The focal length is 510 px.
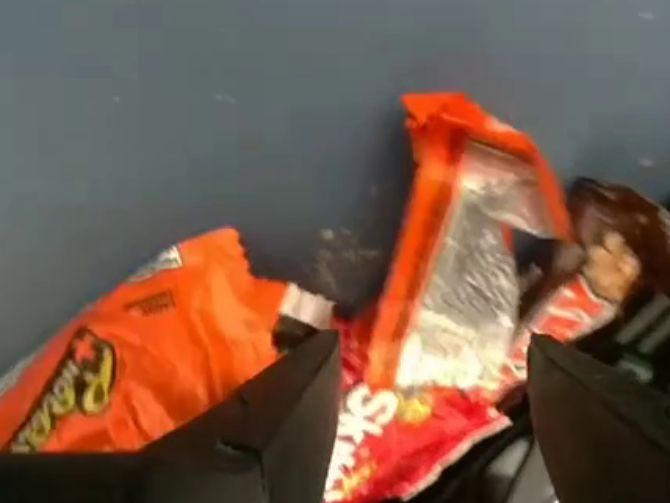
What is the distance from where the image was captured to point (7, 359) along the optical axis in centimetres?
10.5

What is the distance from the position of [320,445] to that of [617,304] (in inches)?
3.16

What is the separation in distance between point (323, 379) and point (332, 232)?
0.033 m

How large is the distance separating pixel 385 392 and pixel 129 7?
8.6cm

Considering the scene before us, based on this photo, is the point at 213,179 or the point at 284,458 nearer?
the point at 284,458

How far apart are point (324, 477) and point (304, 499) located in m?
0.015

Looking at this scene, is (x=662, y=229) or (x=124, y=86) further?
(x=662, y=229)

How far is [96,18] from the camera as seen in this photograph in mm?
75

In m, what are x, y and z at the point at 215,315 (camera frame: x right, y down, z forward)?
(-0.022, 0.012, 0.096)

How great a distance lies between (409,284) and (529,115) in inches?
1.67

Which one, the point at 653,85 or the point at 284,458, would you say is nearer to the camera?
the point at 284,458

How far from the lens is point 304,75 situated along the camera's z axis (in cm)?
8.6

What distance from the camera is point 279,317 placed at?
0.105 metres

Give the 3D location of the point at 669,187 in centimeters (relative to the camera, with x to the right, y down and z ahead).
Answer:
(8.6, -1.7, 12.2)

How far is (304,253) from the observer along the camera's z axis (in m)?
0.107

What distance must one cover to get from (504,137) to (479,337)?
1.66 inches

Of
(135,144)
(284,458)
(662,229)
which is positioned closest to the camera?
(284,458)

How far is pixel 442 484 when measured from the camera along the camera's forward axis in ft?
0.513

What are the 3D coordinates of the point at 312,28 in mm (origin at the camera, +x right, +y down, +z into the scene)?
(-3, -35, 82)

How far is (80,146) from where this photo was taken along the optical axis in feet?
0.278

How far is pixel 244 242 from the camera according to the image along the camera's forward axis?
10.2 cm

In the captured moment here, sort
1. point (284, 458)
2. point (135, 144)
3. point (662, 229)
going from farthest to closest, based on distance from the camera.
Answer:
1. point (662, 229)
2. point (135, 144)
3. point (284, 458)

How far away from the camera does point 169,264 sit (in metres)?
0.098
